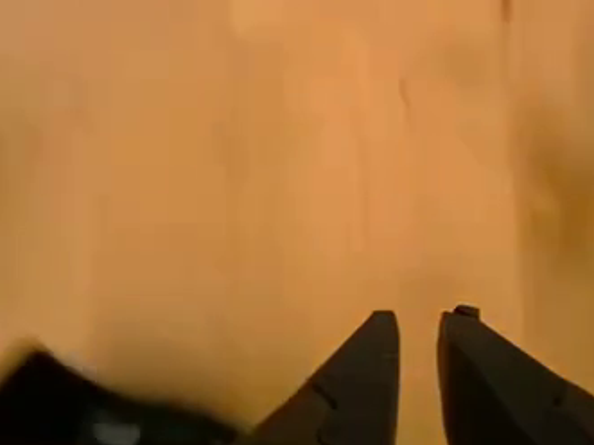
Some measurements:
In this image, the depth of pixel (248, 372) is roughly 18.9 cm.
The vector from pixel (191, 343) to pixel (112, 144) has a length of 7.6 cm.
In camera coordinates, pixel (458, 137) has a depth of 19.6 cm.
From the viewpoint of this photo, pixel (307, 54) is 21.0 cm away.
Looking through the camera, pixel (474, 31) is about 20.4 cm away.
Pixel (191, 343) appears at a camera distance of 19.2 cm.
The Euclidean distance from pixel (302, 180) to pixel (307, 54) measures 4.7 cm.
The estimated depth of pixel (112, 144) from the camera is 21.1 cm.
